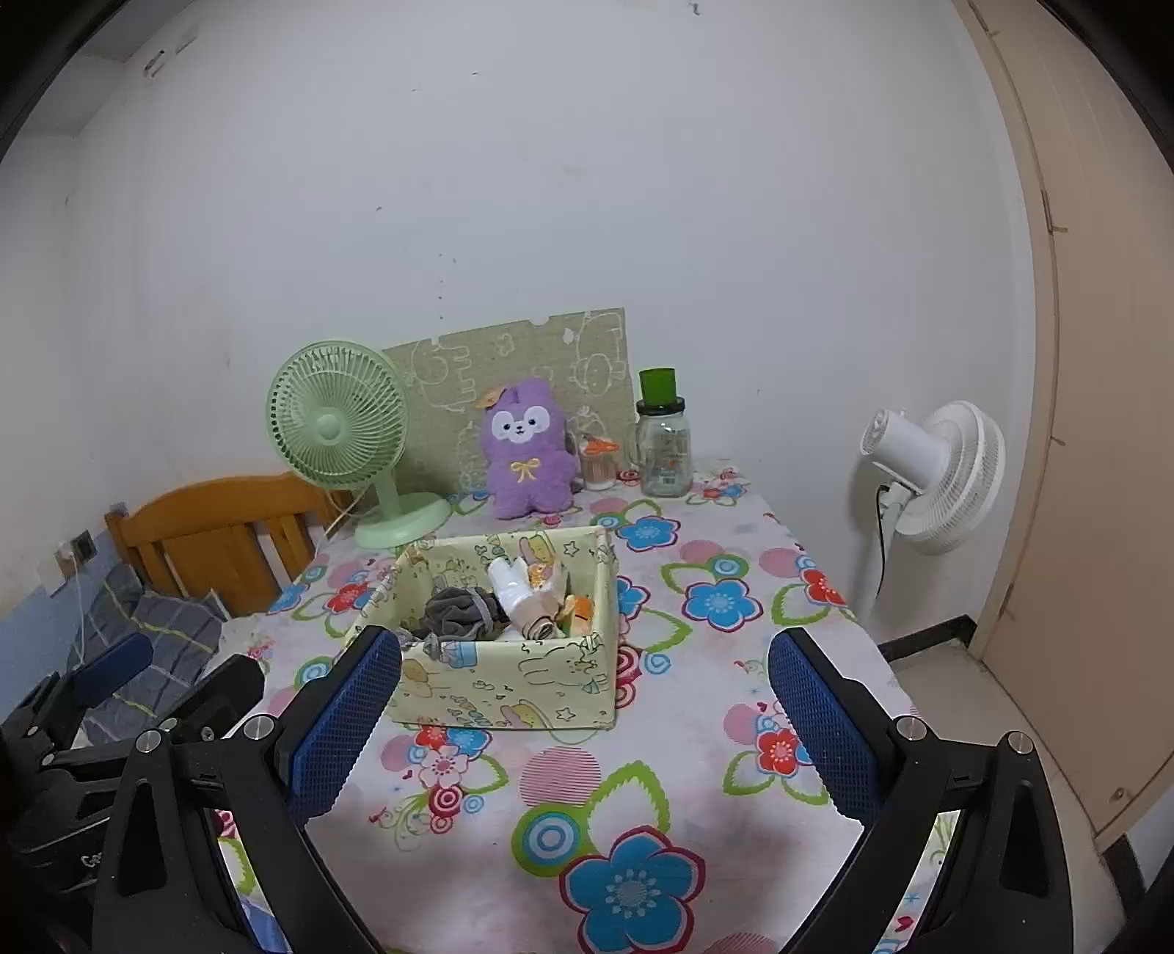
Q1. Pushing the white floor fan located at (947, 465) leftward: does that bring it nearer the image centre?
A1. yes

Q2. If the white floor fan located at (947, 465) were moved to the other side of the purple plush toy, which way would it travel in the picture, right or left?
A2. left

Q3. If a robot asked for the item further right, in the camera's view, chose wrongly, which did it take, the green desk fan located at (336, 409) or the purple plush toy?
A3. the green desk fan

Q4. Is the green desk fan located at (336, 409) closer to the image's left edge than to its right edge?
A4. yes

